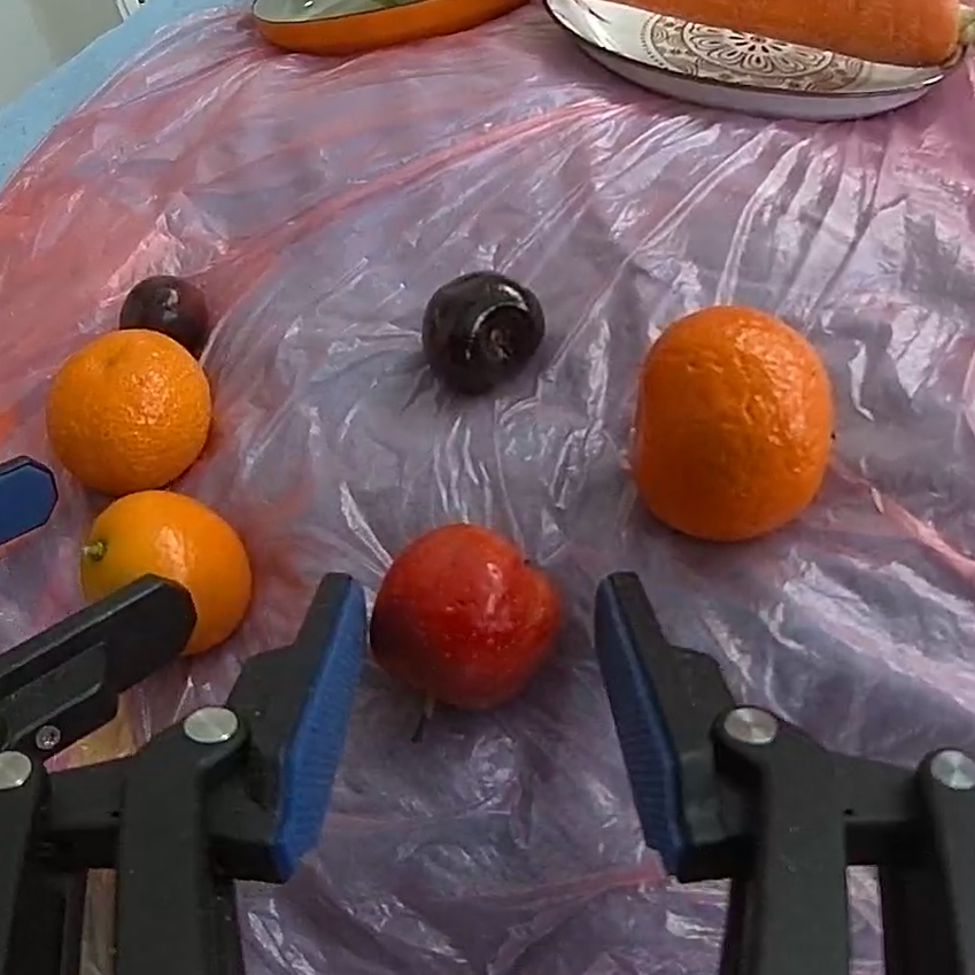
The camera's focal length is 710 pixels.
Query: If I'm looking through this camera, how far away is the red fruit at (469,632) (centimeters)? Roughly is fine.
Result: Somewhere near 12 centimeters.
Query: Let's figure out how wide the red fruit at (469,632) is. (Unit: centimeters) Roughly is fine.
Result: About 3 centimeters across.
